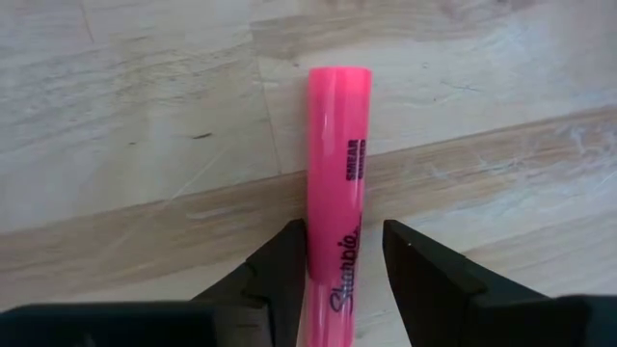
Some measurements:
Distance from the fingertips to the pink highlighter near (339, 145): 0.037 m.
